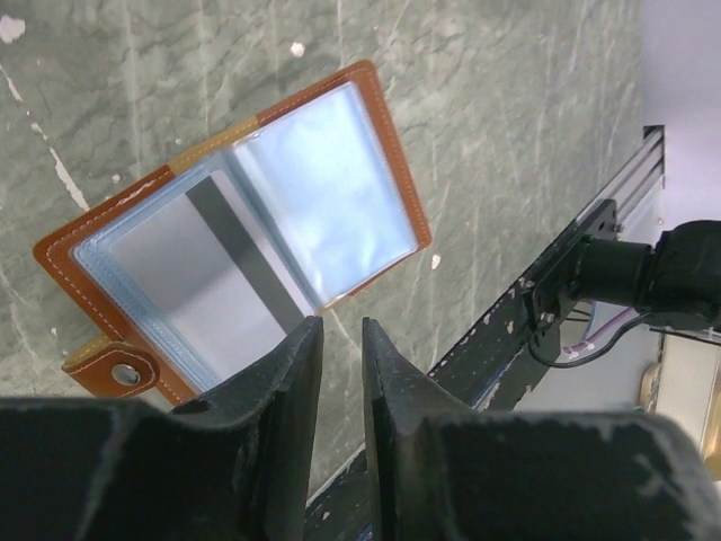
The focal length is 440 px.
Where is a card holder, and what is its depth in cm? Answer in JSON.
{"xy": [272, 220], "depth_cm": 20.0}
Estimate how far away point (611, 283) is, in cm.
40.9
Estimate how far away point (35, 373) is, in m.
0.159
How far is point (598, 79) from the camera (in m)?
0.444
